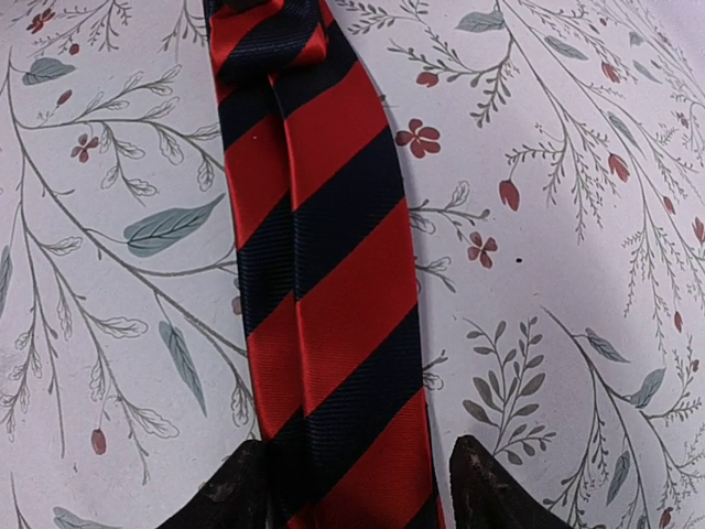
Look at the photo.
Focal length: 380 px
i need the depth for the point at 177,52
Approximately 12.5 cm.
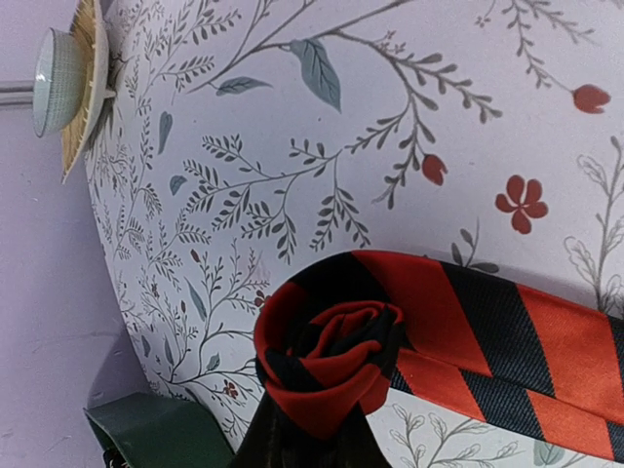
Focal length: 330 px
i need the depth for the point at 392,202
Approximately 11.5 cm.
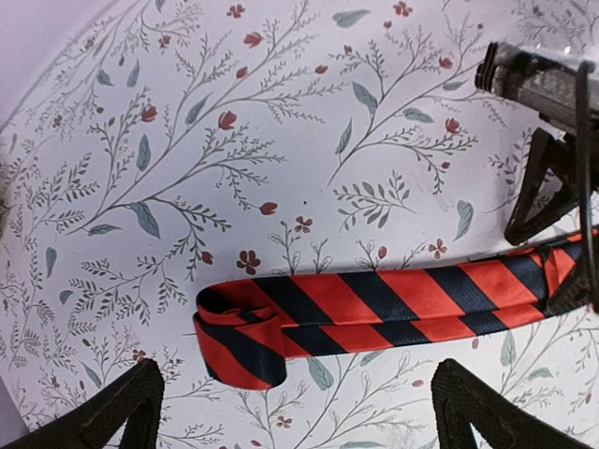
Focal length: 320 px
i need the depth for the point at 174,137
Approximately 23.3 cm.
